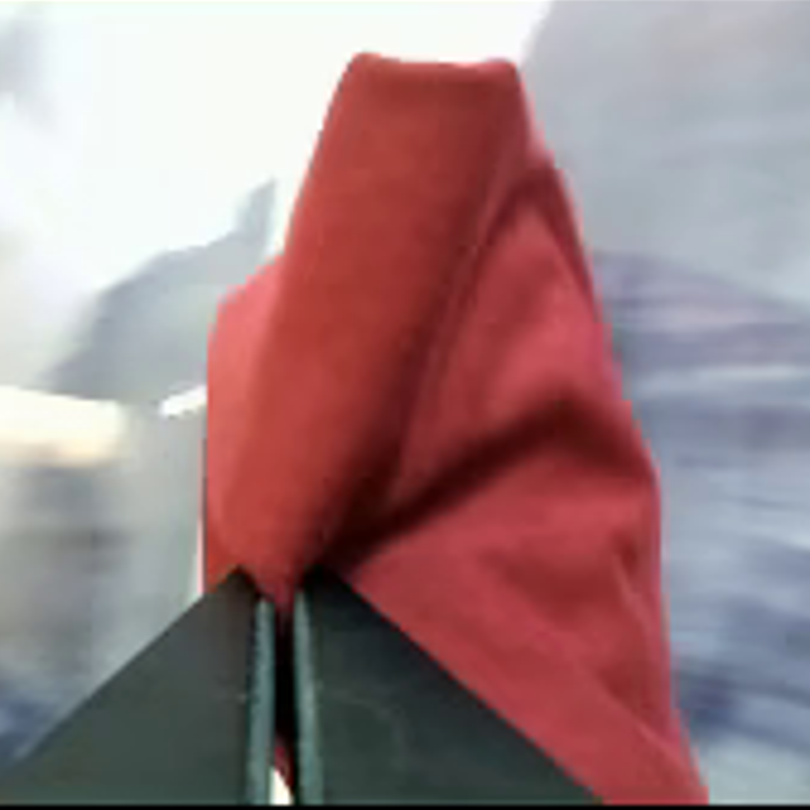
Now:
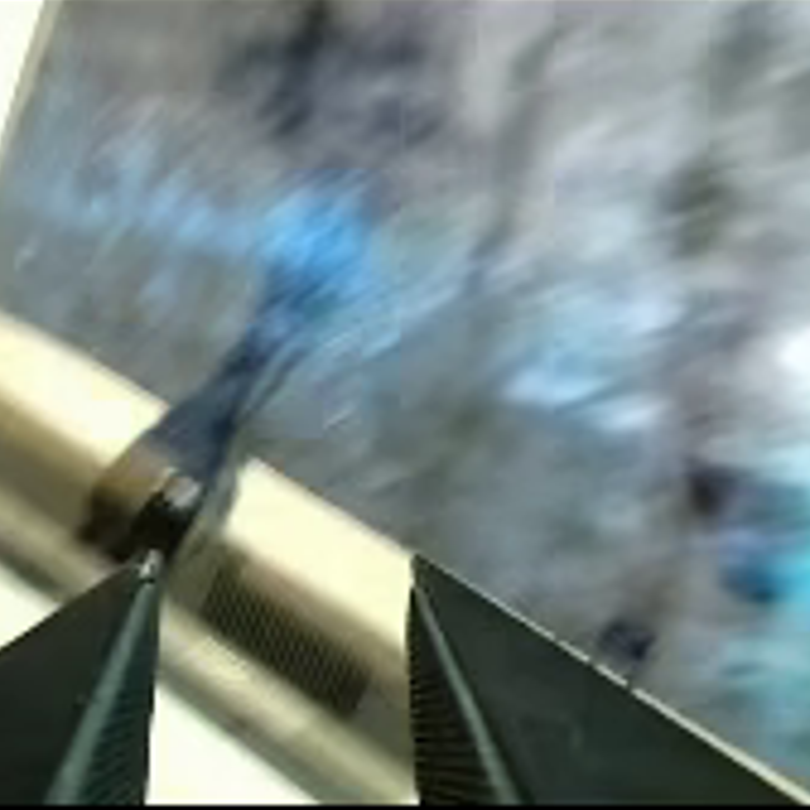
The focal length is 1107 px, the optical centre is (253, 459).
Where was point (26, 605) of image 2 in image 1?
out of view
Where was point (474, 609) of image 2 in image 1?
on the gripper
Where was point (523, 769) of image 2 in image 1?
on the gripper
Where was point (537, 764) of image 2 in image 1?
on the gripper
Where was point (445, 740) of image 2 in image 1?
on the gripper
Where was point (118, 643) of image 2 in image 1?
on the gripper
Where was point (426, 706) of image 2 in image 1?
on the gripper
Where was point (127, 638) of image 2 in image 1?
on the gripper
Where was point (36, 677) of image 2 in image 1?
on the gripper
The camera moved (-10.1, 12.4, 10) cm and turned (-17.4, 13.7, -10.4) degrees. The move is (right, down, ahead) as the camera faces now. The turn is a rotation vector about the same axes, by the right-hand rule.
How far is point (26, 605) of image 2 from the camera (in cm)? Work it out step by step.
Match in image 1: out of view, so can't triangulate
Depth by eye ~ 44.2 cm
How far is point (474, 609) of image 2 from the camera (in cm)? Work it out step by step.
Match in image 1: it moves with the camera, so can't triangulate
Depth by eye ~ 14.2 cm
